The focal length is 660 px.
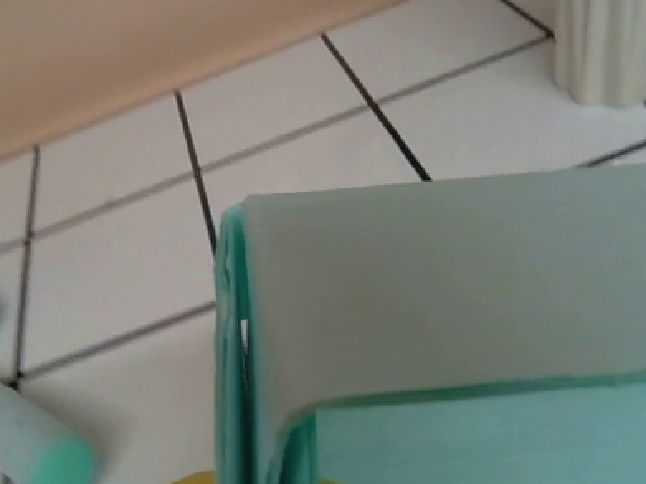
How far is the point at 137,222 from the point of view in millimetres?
329

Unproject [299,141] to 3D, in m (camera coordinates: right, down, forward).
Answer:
(-0.013, -0.052, 0.344)

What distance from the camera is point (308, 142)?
341 mm

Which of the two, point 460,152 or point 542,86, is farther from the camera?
point 542,86

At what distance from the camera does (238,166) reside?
34.2 cm

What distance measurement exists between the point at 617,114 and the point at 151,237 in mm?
218

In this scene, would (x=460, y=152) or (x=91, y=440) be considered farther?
(x=460, y=152)

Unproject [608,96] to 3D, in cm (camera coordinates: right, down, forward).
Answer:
(12.3, -6.3, 30.2)

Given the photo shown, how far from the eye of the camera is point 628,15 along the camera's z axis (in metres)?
0.27

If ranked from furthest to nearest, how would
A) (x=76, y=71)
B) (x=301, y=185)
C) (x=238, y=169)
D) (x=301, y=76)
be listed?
(x=76, y=71) > (x=301, y=76) > (x=238, y=169) > (x=301, y=185)

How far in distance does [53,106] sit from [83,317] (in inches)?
8.31

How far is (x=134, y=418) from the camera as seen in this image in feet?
0.79

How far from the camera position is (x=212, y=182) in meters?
0.34

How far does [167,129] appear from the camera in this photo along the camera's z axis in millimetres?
387

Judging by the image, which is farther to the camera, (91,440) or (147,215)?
(147,215)

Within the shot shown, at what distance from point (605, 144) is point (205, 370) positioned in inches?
7.48

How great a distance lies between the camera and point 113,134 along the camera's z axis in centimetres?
40.1

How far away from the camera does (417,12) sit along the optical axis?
0.41 m

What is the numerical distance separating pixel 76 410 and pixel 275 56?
25.9 cm

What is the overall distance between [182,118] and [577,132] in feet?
0.72

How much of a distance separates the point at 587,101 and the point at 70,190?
272 mm

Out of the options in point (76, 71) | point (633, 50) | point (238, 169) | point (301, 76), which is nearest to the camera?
point (633, 50)

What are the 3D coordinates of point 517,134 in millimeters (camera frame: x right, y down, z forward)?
(86, -48, 306)
